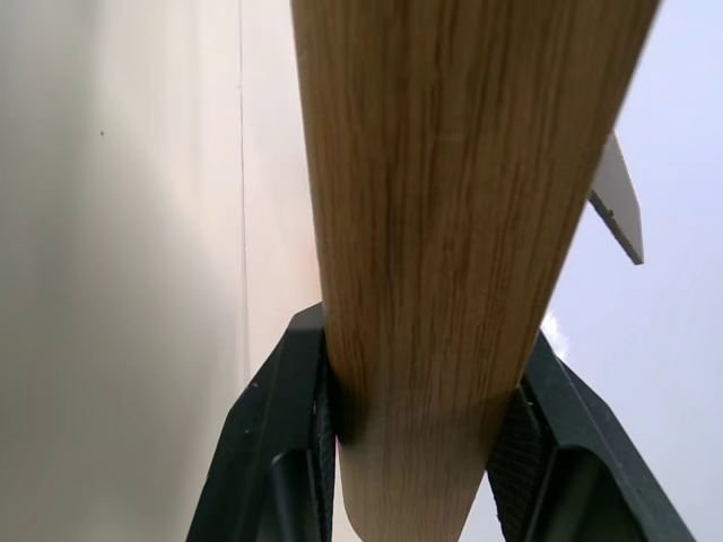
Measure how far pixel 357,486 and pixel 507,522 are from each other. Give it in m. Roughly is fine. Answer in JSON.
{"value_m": 0.03}

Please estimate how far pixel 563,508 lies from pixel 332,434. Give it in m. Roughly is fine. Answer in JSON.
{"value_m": 0.04}

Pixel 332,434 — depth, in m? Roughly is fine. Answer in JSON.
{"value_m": 0.08}

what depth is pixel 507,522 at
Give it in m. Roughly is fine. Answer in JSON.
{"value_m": 0.07}

